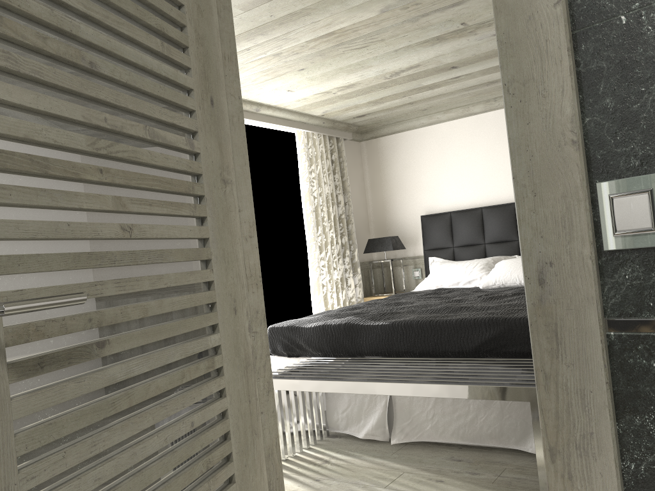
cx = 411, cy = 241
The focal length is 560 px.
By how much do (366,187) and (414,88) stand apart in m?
2.06

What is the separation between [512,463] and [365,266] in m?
4.23

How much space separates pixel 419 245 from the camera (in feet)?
22.6

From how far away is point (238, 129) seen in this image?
1.98m

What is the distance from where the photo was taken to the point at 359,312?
438cm

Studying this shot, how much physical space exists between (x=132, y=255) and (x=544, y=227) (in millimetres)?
976

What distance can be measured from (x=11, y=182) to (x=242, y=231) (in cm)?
90

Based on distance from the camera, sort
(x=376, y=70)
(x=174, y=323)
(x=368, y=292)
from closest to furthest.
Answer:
1. (x=174, y=323)
2. (x=376, y=70)
3. (x=368, y=292)

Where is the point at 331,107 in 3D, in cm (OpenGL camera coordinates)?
(-82, 139, -577)

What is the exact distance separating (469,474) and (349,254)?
385cm

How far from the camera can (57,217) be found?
3.86ft

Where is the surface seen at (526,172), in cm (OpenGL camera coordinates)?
(23, 14, -113)

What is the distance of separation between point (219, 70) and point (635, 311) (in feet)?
5.07

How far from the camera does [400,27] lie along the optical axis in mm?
3895

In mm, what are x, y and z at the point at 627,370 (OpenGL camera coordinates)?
(402, -241, -1041)

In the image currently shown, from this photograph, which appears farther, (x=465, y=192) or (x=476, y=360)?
(x=465, y=192)

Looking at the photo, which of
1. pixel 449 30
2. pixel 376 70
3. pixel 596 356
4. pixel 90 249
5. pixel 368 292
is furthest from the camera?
pixel 368 292

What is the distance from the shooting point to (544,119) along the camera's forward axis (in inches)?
43.2

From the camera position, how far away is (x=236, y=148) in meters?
1.97

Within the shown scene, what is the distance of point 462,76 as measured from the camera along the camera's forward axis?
17.1 feet

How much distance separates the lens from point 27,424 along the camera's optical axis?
105 cm

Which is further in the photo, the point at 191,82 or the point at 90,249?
the point at 191,82

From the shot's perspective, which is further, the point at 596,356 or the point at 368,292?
the point at 368,292
